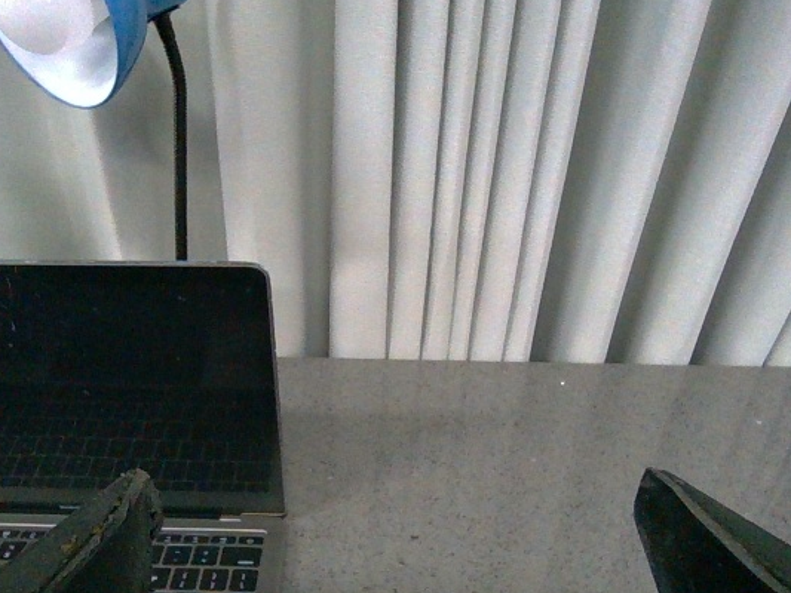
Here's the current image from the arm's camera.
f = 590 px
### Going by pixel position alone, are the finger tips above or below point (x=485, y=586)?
above

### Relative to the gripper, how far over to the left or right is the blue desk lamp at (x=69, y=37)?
left: 167 mm

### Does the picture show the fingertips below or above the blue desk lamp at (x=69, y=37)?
below

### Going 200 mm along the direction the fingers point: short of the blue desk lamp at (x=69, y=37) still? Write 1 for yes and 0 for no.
1

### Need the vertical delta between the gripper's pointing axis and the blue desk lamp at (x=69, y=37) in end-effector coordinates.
up: 59 mm

